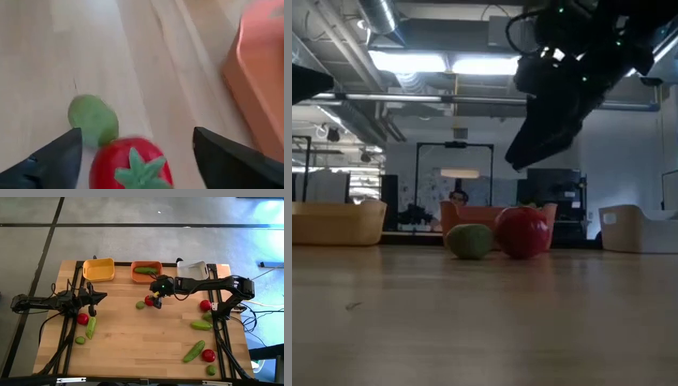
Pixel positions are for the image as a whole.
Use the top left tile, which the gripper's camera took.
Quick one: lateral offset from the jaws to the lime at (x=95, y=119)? left: 31 mm
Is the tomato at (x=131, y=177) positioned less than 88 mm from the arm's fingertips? yes
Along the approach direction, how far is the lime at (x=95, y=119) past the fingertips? 88 mm
